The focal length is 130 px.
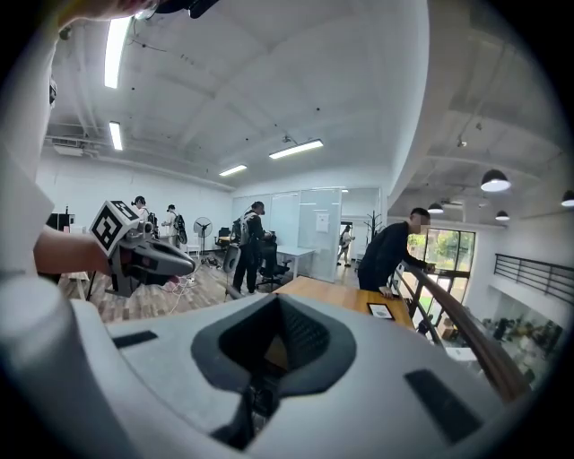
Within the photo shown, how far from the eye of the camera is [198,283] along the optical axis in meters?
2.357

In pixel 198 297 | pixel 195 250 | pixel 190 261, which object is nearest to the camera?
pixel 190 261

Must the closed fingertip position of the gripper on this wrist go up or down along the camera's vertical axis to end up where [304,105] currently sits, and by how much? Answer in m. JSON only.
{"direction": "up", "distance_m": 2.447}

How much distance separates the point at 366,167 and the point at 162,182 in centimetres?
596.6

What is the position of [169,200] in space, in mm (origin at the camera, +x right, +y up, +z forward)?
(-3757, 971, 3764)

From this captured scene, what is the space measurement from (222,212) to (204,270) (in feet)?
9.163

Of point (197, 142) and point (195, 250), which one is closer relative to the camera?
point (197, 142)

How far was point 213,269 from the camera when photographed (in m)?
3.301

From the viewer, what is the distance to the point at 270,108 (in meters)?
2.212

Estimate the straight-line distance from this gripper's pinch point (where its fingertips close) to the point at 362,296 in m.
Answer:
1.177

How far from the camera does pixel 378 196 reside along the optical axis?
2.594 meters

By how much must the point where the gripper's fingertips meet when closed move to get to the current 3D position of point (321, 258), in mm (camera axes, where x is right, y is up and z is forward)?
(1021, -695, 3177)

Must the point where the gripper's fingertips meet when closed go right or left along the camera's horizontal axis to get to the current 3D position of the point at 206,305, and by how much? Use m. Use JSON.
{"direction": "left", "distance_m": 1.117}

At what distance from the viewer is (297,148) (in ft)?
7.655

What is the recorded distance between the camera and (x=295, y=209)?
12.265ft

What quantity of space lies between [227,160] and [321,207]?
3567 millimetres

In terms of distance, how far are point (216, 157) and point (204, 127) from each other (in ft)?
5.192

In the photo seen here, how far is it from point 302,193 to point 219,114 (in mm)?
2848

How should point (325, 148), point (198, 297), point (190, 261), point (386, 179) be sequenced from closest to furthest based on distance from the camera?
point (190, 261) < point (198, 297) < point (386, 179) < point (325, 148)

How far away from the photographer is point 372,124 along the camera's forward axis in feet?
6.623

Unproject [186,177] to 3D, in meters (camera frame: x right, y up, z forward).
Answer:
(-3.292, 1.790, 4.007)

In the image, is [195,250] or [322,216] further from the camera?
[195,250]

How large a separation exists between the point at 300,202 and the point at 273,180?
4.099 ft

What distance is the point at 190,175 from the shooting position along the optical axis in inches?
158.93

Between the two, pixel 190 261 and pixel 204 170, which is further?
pixel 204 170

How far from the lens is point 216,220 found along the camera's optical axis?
16.783 ft

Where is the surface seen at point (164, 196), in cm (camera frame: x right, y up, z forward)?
(-388.2, 107.7, 361.7)
